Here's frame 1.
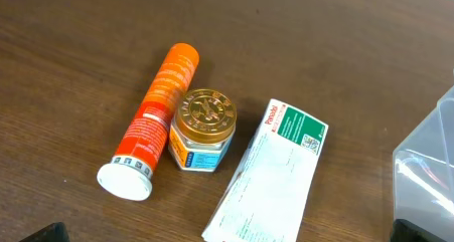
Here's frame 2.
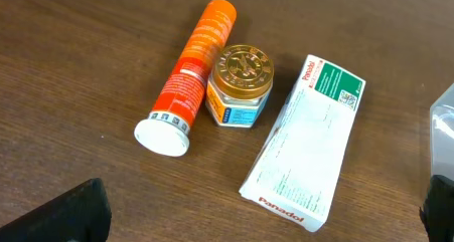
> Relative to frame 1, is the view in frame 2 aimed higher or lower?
lower
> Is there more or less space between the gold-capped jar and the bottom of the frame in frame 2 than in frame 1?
more
